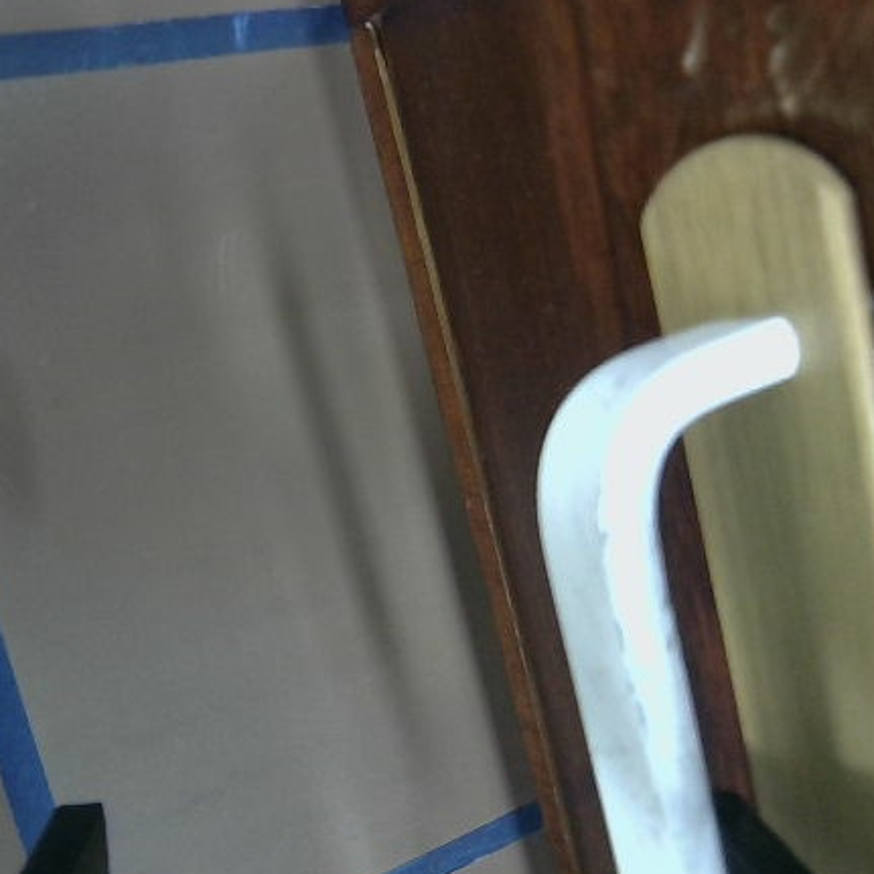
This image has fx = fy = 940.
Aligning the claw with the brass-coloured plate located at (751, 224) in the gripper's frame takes 2 in right and 4 in up.
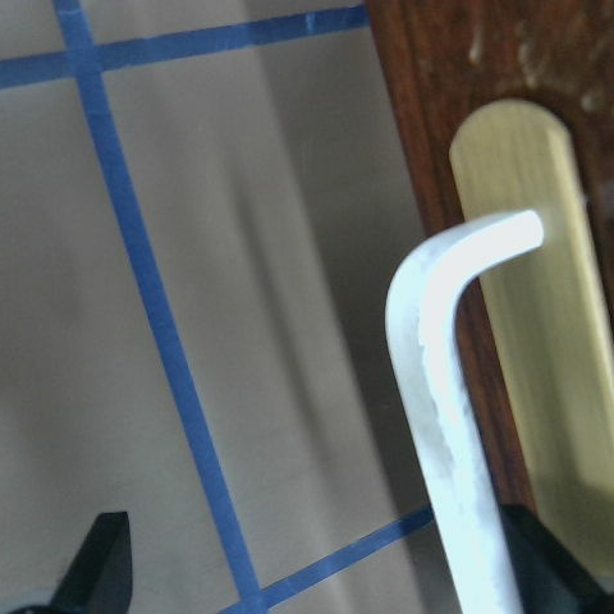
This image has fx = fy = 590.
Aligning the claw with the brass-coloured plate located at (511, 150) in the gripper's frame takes 2 in right and 4 in up.
